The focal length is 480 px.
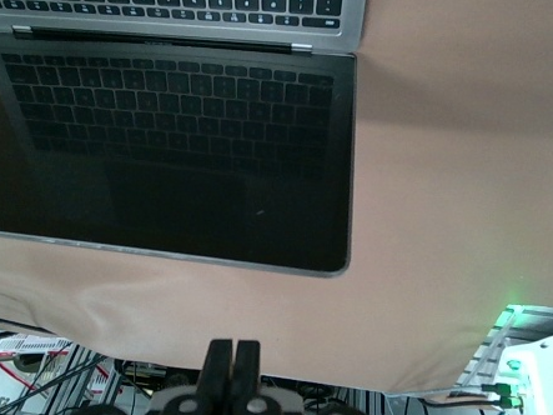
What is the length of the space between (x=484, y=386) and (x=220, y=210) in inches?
23.68

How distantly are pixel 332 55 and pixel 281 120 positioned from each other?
96mm

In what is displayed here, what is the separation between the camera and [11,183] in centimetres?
23.8

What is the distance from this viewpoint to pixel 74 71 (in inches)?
12.79

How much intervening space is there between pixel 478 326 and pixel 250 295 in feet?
0.906

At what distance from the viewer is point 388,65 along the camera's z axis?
35.8 cm

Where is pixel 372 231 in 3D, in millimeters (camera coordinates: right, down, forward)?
(96, 24, 489)

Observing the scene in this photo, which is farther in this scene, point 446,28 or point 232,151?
point 446,28

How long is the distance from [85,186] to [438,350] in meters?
0.533

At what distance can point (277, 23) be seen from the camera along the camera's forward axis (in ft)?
1.109

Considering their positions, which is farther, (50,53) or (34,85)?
(50,53)

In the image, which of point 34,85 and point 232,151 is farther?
point 34,85

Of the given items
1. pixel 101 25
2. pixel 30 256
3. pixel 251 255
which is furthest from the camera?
pixel 30 256

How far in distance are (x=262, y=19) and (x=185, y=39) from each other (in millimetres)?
62

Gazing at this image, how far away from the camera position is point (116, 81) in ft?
1.035

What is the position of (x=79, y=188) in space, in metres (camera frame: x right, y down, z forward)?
(-0.098, -0.010, 0.237)

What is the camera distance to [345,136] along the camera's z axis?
0.274 meters

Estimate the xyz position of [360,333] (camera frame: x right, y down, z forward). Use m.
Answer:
(0.107, 0.161, 0.627)

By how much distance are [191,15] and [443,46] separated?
0.182 meters

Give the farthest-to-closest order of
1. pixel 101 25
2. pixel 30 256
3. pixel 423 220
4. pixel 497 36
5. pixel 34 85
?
1. pixel 30 256
2. pixel 423 220
3. pixel 101 25
4. pixel 497 36
5. pixel 34 85

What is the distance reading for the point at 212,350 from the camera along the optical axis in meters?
0.151

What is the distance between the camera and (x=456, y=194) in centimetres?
43.9

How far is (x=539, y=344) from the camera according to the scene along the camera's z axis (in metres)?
0.562
